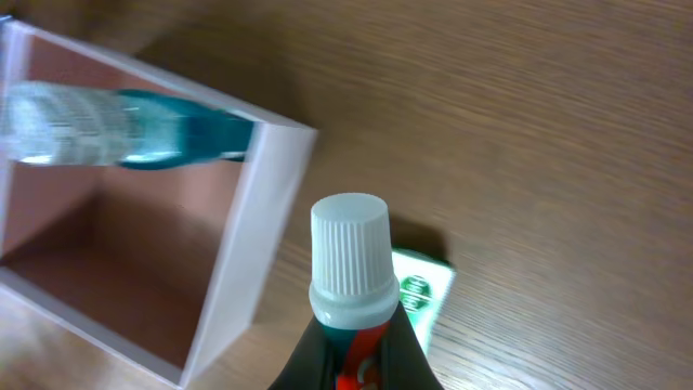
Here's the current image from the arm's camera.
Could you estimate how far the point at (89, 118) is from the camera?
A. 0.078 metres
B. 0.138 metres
B
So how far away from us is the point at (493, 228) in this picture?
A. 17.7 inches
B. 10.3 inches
B
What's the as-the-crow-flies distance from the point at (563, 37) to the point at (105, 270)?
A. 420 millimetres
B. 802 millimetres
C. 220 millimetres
A
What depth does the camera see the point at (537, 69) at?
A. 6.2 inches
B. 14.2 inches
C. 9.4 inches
C
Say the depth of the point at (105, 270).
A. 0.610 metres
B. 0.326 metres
B
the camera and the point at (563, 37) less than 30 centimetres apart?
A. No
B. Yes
B
